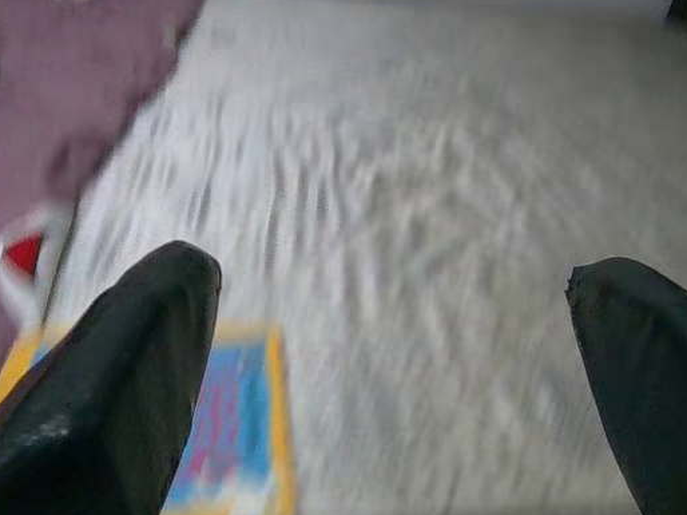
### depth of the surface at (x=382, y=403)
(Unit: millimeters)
383

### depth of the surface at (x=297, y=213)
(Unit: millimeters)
561

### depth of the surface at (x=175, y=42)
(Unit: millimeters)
907

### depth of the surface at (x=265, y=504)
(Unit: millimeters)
313

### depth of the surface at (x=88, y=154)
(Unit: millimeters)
577

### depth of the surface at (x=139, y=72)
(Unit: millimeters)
764

